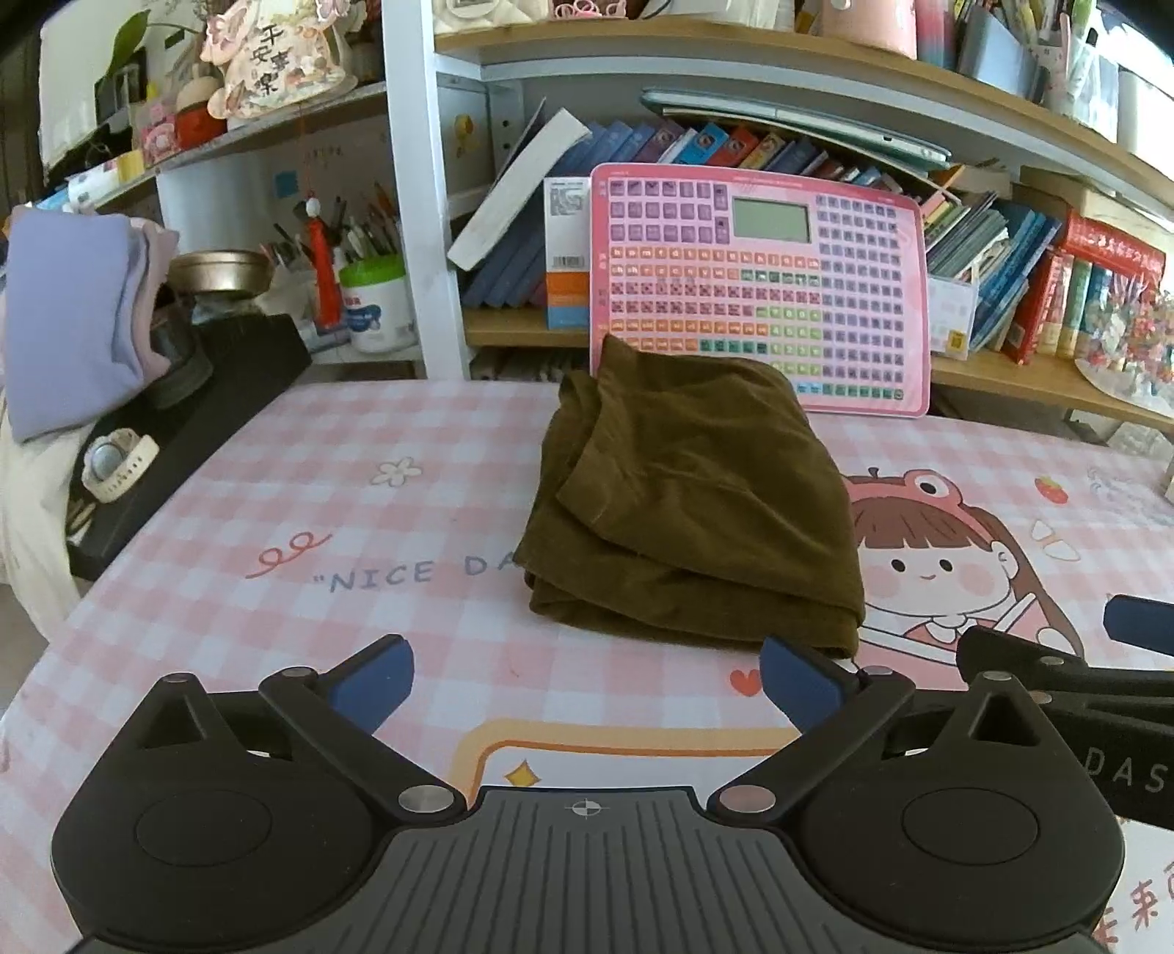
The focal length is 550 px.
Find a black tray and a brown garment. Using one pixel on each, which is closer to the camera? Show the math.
Black tray: at (206, 412), depth ≈ 41.4 cm
Brown garment: at (690, 507), depth ≈ 26.9 cm
Comparison: 26.9 < 41.4
Closer: brown garment
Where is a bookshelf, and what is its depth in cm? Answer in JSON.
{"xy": [1030, 373], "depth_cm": 45.8}
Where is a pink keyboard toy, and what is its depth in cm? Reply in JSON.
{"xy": [764, 287], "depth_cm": 42.1}
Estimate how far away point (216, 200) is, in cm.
55.9
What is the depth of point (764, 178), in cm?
40.1
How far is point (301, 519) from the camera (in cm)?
34.5
